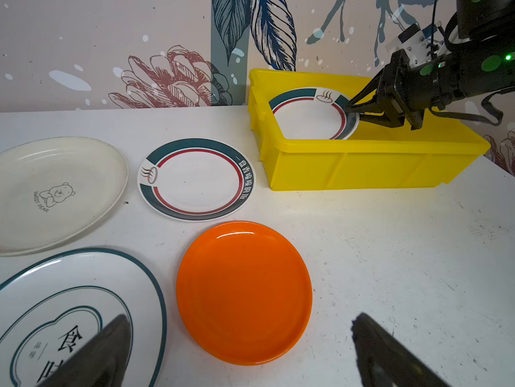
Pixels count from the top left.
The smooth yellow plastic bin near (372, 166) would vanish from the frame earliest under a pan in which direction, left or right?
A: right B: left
B
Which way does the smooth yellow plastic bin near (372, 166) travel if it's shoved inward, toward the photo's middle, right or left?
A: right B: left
B
